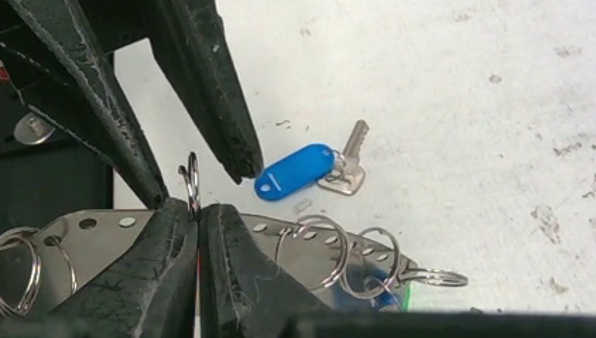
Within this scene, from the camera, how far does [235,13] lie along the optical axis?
0.45m

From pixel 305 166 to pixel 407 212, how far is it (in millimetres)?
61

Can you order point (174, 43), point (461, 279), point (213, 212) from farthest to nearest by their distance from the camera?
point (461, 279)
point (174, 43)
point (213, 212)

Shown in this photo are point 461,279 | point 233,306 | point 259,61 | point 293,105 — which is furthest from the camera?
point 259,61

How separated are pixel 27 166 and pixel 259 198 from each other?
0.505 ft

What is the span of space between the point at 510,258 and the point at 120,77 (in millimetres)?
273

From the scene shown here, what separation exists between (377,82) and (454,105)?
4.8cm

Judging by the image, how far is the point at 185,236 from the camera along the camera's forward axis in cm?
12.1

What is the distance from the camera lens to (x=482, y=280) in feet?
1.03

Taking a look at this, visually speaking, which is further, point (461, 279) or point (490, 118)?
point (490, 118)

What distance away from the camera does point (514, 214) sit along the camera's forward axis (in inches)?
13.10

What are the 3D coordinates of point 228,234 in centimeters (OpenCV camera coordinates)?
(-1.4, 1.2, 11.7)

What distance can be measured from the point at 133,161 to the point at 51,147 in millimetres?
265

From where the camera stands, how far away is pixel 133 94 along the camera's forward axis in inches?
16.14

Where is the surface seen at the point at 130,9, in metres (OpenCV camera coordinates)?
(-0.053, -0.051, 0.189)

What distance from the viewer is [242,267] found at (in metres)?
0.10

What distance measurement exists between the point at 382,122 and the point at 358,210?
6.3 cm

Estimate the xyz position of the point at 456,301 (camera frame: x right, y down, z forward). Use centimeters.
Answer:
(7.4, 6.3, 30.7)

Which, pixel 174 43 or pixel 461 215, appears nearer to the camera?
pixel 174 43

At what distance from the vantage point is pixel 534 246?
32.1cm

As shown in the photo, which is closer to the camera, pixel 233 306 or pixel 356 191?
pixel 233 306

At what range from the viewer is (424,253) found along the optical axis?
323 mm

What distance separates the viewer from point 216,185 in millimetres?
358
